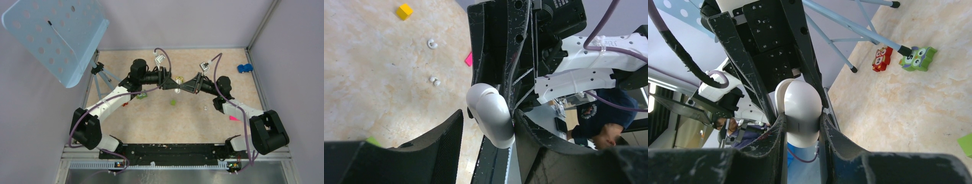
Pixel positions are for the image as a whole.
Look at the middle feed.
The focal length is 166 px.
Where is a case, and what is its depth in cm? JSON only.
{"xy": [492, 119], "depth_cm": 12.0}
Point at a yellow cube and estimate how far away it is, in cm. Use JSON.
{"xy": [404, 11], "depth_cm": 39.7}
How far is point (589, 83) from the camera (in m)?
0.425
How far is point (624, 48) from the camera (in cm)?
31.6
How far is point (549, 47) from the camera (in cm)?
27.6
